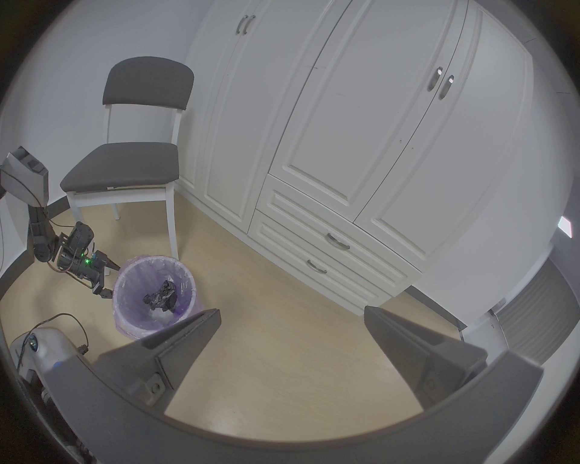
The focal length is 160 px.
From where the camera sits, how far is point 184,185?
88.8 centimetres

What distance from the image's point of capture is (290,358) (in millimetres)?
522

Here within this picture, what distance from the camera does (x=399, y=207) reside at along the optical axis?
0.489 m

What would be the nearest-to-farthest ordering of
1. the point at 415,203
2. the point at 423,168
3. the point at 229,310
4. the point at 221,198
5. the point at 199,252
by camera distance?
the point at 423,168, the point at 415,203, the point at 229,310, the point at 199,252, the point at 221,198

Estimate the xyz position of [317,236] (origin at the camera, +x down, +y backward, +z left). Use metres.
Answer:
(0.017, -0.666, -0.120)

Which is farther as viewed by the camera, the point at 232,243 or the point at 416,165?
the point at 232,243

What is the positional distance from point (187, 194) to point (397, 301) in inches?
69.22

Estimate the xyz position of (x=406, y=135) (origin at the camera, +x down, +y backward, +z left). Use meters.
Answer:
(-0.310, -0.378, -0.370)

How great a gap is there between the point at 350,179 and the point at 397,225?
248 mm

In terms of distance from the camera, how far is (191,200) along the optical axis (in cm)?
93.0

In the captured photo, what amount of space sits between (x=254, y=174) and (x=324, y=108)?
1.264 ft

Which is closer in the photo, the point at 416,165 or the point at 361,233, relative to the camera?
the point at 416,165

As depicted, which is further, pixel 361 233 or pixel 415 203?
pixel 361 233

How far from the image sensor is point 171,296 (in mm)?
373

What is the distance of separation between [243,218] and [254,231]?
0.297 feet

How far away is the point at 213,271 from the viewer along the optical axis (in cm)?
68.3

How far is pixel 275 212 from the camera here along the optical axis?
700mm

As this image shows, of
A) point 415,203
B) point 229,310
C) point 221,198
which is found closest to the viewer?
point 415,203

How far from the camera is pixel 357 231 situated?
586 millimetres

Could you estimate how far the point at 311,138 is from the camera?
50.5cm

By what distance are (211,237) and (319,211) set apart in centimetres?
60.8

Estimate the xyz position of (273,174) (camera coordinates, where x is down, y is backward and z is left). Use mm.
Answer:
(-239, -623, 66)

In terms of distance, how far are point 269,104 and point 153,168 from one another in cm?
46.6
